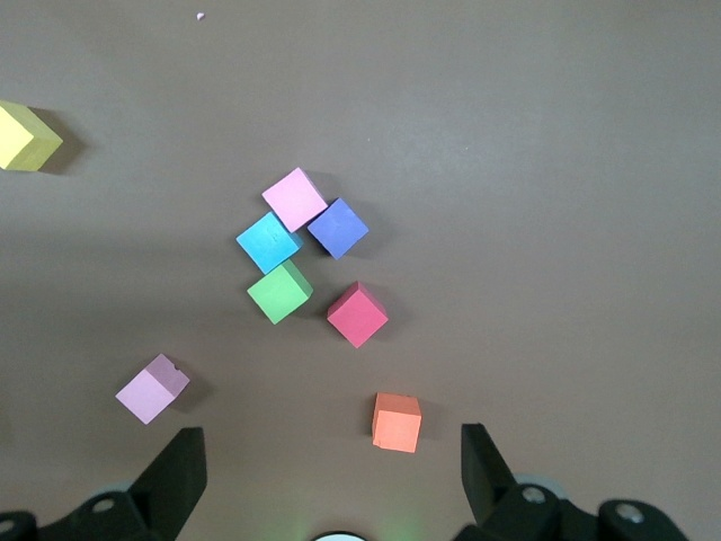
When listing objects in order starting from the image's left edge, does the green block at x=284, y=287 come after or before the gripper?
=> before
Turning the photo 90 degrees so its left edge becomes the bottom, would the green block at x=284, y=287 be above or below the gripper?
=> below
